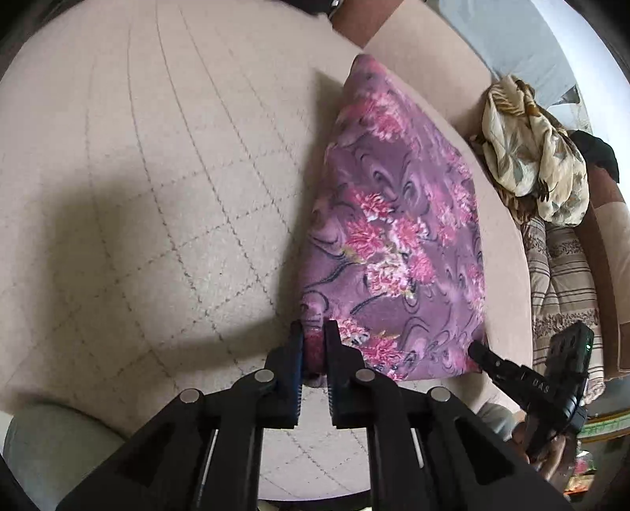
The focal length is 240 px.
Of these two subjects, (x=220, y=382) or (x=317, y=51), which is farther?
(x=317, y=51)

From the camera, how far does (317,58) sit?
9.96 inches

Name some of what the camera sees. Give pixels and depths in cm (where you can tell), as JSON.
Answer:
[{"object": "cream floral cloth", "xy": [533, 152]}, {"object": "quilted cushion", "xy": [157, 195], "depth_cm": 10.6}, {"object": "purple cloth", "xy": [394, 243], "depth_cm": 15.2}]

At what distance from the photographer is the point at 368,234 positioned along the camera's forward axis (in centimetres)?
14.5

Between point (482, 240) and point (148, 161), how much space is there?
420 mm

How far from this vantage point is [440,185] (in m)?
0.202

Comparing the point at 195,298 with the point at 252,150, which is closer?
the point at 195,298

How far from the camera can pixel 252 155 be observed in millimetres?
147

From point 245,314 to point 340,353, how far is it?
2.08 inches

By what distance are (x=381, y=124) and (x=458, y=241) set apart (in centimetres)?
12.4

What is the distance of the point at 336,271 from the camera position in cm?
13.2

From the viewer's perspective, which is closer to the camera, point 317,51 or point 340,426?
point 340,426

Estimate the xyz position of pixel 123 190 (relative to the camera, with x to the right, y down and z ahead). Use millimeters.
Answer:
(-100, -35, 96)

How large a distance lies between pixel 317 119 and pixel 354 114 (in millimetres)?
42

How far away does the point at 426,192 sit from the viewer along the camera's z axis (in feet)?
0.601

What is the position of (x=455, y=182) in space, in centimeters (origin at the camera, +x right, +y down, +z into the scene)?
(15.1, -8.0, 22.4)

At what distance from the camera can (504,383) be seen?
152 millimetres

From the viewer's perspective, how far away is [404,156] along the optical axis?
0.577 ft
